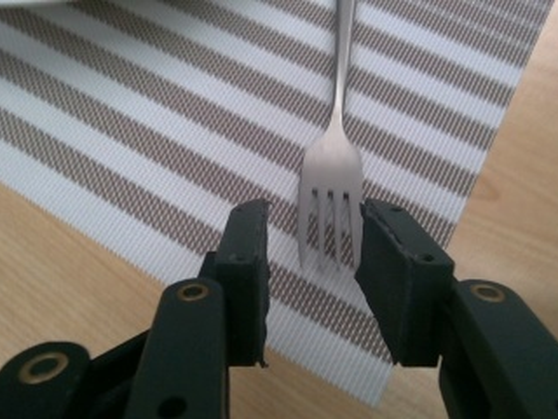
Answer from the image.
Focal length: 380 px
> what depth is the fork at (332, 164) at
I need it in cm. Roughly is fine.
15 centimeters
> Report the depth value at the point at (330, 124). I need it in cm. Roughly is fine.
15 centimeters
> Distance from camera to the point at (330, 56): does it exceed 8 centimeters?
Yes
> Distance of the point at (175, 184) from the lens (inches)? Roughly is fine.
6 inches
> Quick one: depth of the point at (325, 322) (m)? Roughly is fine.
0.13 meters
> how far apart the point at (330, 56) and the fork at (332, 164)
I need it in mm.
52 millimeters
